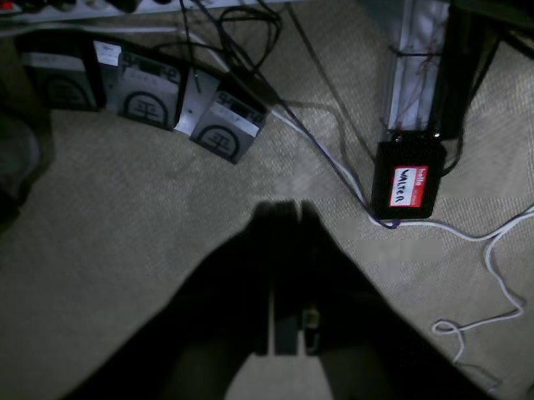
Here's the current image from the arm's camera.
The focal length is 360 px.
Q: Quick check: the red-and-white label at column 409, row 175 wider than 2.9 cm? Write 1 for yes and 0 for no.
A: 1
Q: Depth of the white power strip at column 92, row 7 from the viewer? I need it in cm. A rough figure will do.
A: Depth: 43 cm.
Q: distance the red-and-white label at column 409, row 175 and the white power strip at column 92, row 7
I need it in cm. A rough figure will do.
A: Somewhere around 50 cm.
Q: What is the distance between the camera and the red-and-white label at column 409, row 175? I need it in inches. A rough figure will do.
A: 23 in or so.
